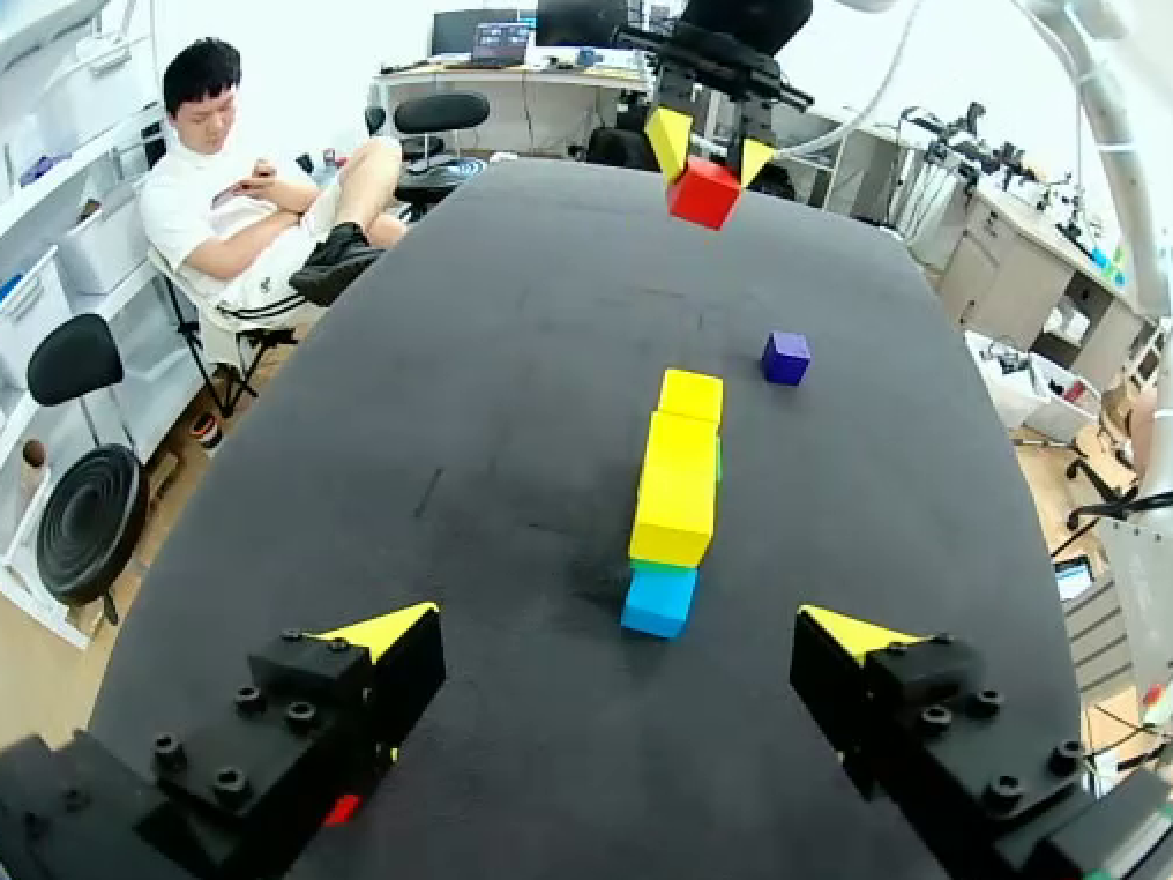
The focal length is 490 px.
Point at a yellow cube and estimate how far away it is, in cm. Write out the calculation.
Location: (689, 391)
Edges: (661, 388), (721, 403)
Size in the image = √((721 - 661)² + (403 - 388)²) = 62 px
Actual size ≈ 3.1 cm
Distance from the camera = focal length · actual size / size in the image = 490 · 3.1 / 62 = 24.5 cm
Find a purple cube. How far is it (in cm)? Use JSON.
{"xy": [786, 356], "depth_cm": 36.5}
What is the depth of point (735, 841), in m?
0.170
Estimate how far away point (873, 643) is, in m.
0.079
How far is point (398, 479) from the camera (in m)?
0.290
